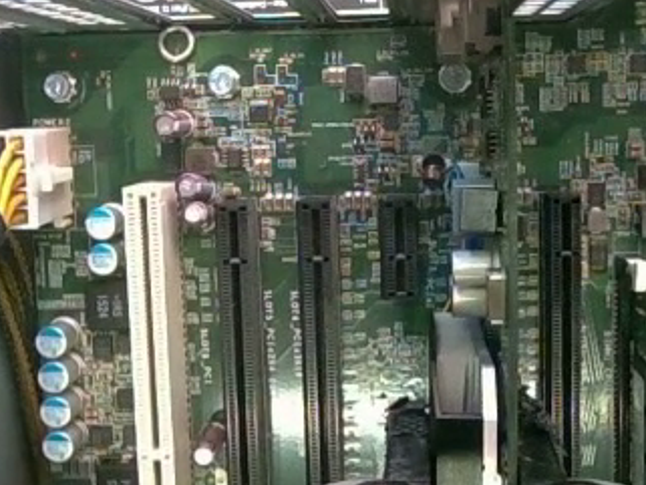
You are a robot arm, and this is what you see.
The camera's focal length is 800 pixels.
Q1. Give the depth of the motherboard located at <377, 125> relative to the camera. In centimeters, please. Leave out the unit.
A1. 19.9

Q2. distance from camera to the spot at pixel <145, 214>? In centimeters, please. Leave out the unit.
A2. 19.9

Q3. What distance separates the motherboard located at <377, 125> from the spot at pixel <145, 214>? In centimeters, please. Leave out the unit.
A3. 6.1

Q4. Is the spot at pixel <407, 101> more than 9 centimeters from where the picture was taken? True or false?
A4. True.

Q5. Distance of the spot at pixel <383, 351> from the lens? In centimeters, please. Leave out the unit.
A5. 20.8

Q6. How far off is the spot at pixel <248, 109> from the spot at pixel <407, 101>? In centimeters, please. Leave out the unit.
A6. 4.0

